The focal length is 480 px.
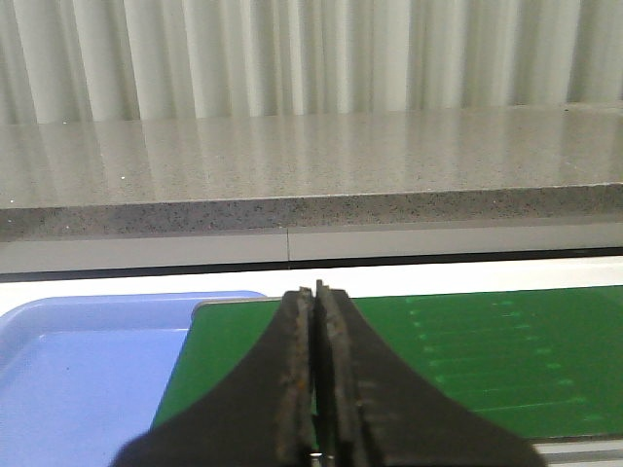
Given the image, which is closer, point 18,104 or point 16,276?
point 16,276

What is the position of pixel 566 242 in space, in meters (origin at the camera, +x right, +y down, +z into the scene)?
(0.309, 0.038, 0.586)

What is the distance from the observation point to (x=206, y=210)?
21.94 inches

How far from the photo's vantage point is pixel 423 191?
55.5 cm

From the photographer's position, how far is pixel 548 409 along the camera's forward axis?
0.271 metres

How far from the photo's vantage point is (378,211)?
0.562 metres

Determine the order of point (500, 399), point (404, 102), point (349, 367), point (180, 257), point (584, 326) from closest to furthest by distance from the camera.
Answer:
point (349, 367) < point (500, 399) < point (584, 326) < point (180, 257) < point (404, 102)

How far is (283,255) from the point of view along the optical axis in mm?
590

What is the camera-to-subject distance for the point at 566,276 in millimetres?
537

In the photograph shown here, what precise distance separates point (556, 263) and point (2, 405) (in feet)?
1.877

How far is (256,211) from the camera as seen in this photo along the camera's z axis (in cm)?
55.9

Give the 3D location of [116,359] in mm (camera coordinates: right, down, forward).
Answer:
(-176, 133, 432)

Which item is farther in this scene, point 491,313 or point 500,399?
point 491,313

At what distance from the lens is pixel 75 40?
103.3cm

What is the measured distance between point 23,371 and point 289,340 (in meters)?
0.431

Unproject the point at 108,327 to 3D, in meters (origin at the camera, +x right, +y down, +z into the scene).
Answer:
(-0.200, 0.113, 0.472)

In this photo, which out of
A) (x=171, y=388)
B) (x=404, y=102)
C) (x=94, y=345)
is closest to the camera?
(x=171, y=388)

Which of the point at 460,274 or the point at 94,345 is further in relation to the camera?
the point at 460,274

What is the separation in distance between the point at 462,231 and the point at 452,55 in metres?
0.610

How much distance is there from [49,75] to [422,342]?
40.92 inches

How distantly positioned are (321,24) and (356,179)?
1.824 feet

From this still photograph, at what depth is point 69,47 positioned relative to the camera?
103.9cm

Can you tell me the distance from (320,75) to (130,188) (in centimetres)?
58.8
